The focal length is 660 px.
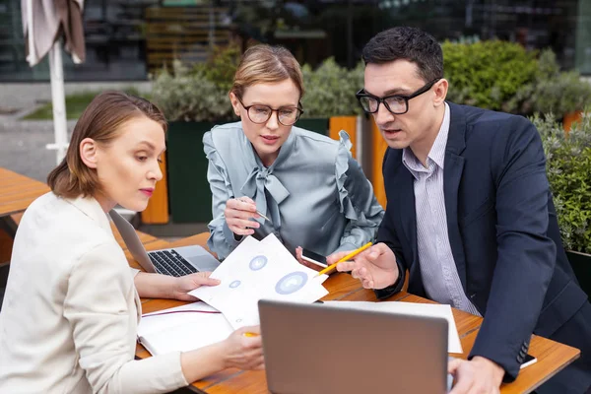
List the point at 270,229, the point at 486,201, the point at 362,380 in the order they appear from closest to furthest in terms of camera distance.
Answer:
the point at 362,380 < the point at 486,201 < the point at 270,229

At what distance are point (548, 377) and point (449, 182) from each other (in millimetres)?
692

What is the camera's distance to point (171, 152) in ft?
17.8

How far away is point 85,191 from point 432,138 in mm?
1137

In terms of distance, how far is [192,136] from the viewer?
5.41 metres

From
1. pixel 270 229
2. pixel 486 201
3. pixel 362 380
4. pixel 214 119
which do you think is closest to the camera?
pixel 362 380

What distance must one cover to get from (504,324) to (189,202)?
13.4 feet

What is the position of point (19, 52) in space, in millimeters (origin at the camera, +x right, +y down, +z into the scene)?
(-4132, -2158, 9891)

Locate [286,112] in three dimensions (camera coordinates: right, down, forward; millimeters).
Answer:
(-35, -313, 2459)

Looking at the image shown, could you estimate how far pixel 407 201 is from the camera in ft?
7.50

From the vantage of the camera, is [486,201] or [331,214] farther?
[331,214]

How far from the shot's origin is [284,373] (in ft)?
5.14

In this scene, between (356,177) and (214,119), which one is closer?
(356,177)

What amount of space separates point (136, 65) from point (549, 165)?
26.3 ft

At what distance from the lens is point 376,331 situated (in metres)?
1.39

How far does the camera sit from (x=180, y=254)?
8.68 feet

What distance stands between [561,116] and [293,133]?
169 inches

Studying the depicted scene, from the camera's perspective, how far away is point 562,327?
2.19 meters

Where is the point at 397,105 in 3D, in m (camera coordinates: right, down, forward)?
(0.32, -0.29, 2.11)

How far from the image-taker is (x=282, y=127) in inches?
97.3

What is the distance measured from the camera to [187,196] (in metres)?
5.53

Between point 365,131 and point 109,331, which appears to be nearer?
point 109,331

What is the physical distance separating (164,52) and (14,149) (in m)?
2.79
